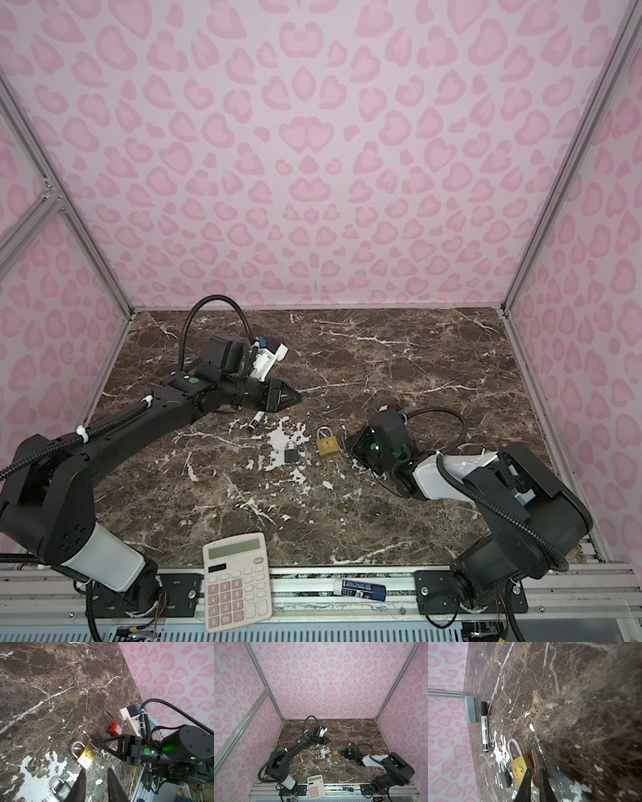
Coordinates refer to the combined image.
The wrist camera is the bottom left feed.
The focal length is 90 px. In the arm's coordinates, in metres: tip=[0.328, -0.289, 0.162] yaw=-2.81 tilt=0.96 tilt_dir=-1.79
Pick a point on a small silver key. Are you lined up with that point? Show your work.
Small silver key: at (73, 776)
Spot straight below the gripper: (55, 761)
Error right in the image ≈ 0.047 m
Error up in the image ≈ -0.035 m
Image right, in the arm's axes = (cos(yaw), sin(yaw)) = (cos(-2.81), sin(-2.81)) = (-0.946, -0.326)
Image up, in the arm's axes = (-sin(yaw), cos(yaw)) = (0.326, -0.946)
Move = error right × image right + error up × image up = 0.047 × (-0.946, -0.326) + (-0.035) × (0.326, -0.946) = (-0.056, 0.018) m
Target = tip + move = (0.328, -0.289) + (-0.056, 0.018) = (0.272, -0.271) m
Distance to move = √((-0.056)² + 0.018²) = 0.059 m
Lined up (within 0.02 m)? 0.059 ≥ 0.02, so no
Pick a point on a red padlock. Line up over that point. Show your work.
Red padlock: at (116, 729)
Spot straight below the gripper: (55, 761)
Error right in the image ≈ 0.194 m
Error up in the image ≈ 0.093 m
Image right, in the arm's axes = (cos(yaw), sin(yaw)) = (cos(-2.81), sin(-2.81)) = (-0.946, -0.326)
Image up, in the arm's axes = (-sin(yaw), cos(yaw)) = (0.326, -0.946)
Move = error right × image right + error up × image up = 0.194 × (-0.946, -0.326) + 0.093 × (0.326, -0.946) = (-0.153, -0.151) m
Target = tip + move = (0.328, -0.289) + (-0.153, -0.151) = (0.175, -0.440) m
Distance to move = √((-0.153)² + (-0.151)²) = 0.215 m
Lined up already (within 0.02 m)? 0.215 ≥ 0.02, so no
